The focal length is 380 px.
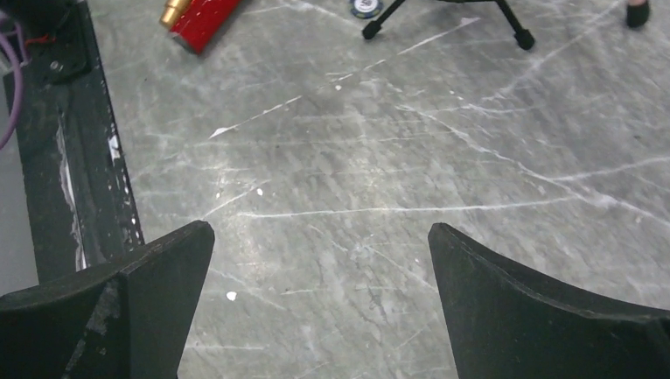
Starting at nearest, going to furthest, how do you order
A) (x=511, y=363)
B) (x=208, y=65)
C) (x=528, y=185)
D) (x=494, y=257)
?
(x=511, y=363) < (x=494, y=257) < (x=528, y=185) < (x=208, y=65)

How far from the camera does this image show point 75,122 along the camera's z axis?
1.471 feet

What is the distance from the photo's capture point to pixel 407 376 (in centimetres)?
33.2

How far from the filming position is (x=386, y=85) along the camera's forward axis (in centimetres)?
41.1

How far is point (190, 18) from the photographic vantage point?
43.4 centimetres

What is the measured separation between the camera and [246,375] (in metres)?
0.349

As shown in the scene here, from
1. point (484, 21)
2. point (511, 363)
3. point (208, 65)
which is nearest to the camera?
point (511, 363)

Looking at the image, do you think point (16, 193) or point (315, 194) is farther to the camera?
point (16, 193)

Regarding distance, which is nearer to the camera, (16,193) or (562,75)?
(562,75)

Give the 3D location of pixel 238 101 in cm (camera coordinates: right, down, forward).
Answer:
(-11.0, -10.0, 43.0)

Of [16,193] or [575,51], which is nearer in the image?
[575,51]

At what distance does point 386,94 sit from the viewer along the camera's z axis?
0.408 metres

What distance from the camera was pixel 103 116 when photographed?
0.448 metres

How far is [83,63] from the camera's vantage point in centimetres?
46.3

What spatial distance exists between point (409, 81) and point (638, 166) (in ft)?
0.762

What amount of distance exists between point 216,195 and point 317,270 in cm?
13.5

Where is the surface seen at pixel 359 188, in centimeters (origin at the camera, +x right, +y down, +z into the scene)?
(2.5, -0.1, 38.4)

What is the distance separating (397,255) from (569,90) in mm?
243

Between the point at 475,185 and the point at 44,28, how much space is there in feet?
1.800

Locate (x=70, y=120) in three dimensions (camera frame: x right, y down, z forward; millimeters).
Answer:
(-319, -83, 450)

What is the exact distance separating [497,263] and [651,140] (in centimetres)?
37.3

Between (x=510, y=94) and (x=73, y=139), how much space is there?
0.494 metres

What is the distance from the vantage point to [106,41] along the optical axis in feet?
1.580
